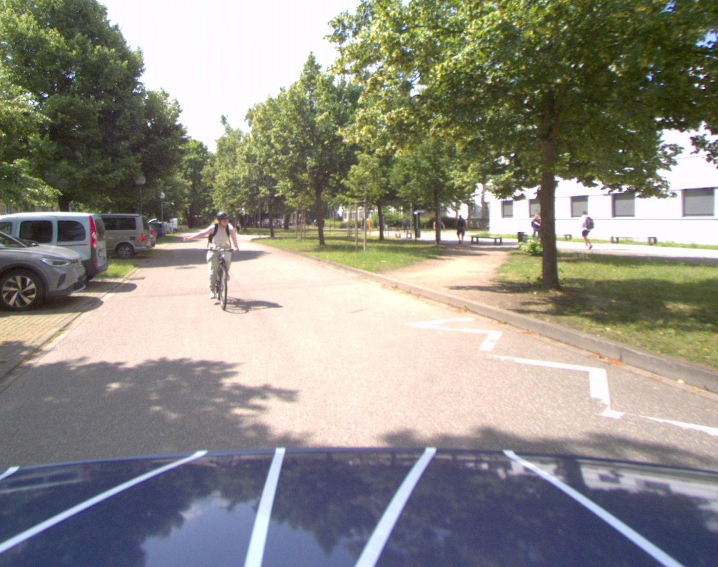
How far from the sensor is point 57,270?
7390 millimetres

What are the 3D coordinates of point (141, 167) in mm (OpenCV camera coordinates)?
(-10195, -5354, 18917)

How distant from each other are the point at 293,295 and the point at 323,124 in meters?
9.87

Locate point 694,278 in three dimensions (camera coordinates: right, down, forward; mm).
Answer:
(7523, -245, 11857)

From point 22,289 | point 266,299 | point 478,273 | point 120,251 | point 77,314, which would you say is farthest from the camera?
point 120,251

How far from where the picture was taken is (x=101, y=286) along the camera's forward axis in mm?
10971

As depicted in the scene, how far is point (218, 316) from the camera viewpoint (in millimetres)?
7642

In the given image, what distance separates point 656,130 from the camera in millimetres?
8473

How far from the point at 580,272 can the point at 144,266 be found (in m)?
14.3

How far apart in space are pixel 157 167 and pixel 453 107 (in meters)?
17.8

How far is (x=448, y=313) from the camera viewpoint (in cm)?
768

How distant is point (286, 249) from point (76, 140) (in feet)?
37.5

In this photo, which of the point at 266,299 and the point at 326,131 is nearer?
the point at 266,299

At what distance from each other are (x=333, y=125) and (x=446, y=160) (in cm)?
591

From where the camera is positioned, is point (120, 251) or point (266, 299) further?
point (120, 251)

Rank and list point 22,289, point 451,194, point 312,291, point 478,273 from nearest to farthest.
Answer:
1. point 22,289
2. point 312,291
3. point 478,273
4. point 451,194

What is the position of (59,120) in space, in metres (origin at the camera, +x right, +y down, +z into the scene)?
(-12.01, -6.42, 15.39)

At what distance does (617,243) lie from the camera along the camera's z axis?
27.9 metres

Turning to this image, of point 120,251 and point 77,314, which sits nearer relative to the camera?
point 77,314

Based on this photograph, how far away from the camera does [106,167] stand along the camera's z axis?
1735 centimetres

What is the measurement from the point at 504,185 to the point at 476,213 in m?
53.1

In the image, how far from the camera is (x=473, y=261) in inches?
677

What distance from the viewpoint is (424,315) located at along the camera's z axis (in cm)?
771
